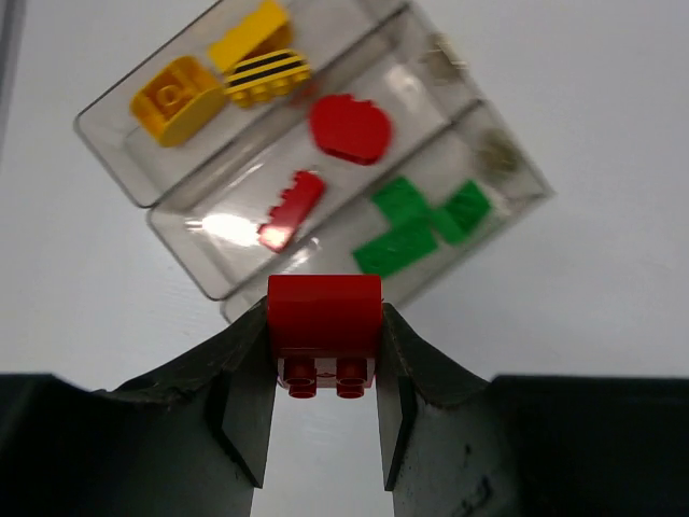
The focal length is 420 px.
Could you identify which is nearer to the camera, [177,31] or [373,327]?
[373,327]

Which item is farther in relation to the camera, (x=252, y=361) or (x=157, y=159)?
(x=157, y=159)

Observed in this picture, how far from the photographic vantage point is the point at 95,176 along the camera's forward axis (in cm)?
34.0

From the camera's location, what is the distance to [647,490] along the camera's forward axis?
2.9cm

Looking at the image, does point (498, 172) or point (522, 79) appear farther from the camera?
point (522, 79)

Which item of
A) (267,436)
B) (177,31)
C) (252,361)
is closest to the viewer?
(252,361)

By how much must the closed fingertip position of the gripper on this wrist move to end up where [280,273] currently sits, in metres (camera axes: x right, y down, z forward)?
(-0.048, -0.008, 0.205)

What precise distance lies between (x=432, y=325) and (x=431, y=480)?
0.965 feet

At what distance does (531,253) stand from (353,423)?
206mm

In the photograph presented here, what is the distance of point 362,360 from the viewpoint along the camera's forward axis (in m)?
0.128

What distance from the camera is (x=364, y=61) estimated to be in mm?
324

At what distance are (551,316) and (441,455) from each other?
340 mm

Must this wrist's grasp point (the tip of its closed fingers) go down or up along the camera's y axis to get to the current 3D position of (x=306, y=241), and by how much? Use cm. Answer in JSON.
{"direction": "up", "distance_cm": 3.3}

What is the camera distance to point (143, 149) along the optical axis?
0.338m

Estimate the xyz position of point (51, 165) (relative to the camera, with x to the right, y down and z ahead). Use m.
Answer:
(-0.237, -0.079, 0.338)

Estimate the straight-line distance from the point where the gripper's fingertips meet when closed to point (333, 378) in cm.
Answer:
2.4

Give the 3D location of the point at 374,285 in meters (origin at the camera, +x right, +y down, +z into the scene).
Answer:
(0.008, 0.007, 0.121)

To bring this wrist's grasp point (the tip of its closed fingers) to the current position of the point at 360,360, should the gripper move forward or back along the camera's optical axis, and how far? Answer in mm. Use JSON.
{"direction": "back", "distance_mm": 22}

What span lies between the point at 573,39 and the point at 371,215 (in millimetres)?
217

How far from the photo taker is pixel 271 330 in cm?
12.6

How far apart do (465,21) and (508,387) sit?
1.223 feet

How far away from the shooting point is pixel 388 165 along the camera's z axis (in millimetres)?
343

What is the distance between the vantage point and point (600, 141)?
0.345 metres

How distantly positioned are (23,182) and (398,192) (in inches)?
11.90

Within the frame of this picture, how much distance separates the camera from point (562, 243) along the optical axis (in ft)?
1.146

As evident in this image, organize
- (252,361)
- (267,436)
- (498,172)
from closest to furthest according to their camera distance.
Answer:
(252,361)
(267,436)
(498,172)

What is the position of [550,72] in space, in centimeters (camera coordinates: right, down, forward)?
(16.8, -15.4, 34.1)
